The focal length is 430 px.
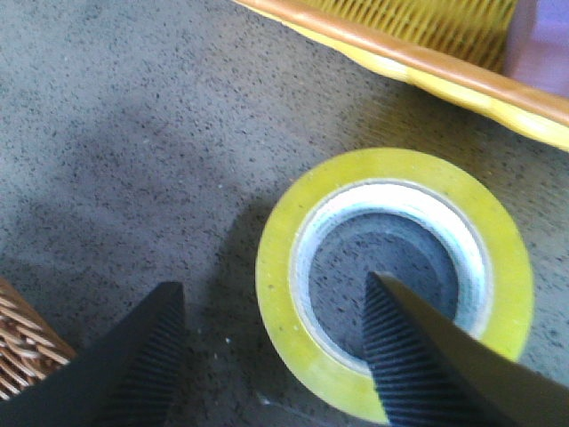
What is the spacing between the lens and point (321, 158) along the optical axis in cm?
25.8

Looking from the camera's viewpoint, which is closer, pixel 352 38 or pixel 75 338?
pixel 352 38

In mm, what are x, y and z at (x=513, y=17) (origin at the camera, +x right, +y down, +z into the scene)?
(115, -89, 222)

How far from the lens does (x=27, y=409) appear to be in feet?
0.209

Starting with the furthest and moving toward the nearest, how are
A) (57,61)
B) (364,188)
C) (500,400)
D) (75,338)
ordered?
(57,61)
(75,338)
(364,188)
(500,400)

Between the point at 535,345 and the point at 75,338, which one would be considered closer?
the point at 535,345

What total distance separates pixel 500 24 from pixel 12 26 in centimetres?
34.8

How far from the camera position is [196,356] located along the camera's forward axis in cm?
23.4

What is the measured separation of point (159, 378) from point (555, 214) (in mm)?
216

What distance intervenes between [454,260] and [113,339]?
17.4cm

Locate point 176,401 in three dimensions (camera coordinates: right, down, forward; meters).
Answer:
(-0.056, 0.107, 0.226)

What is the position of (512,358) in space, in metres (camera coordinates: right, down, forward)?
(0.088, 0.064, 0.170)

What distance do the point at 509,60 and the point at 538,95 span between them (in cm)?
4.0

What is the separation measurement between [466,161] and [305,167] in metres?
0.088

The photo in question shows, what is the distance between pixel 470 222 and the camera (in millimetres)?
187

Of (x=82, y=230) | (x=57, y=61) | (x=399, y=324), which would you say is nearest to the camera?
(x=399, y=324)

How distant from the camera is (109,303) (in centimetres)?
24.6

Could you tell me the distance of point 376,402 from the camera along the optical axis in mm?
170

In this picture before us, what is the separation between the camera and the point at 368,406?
0.559 feet

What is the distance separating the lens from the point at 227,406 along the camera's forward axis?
0.733 ft

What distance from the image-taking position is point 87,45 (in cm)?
32.3

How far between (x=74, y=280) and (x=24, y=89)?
160 mm

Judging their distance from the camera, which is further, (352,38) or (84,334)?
(84,334)
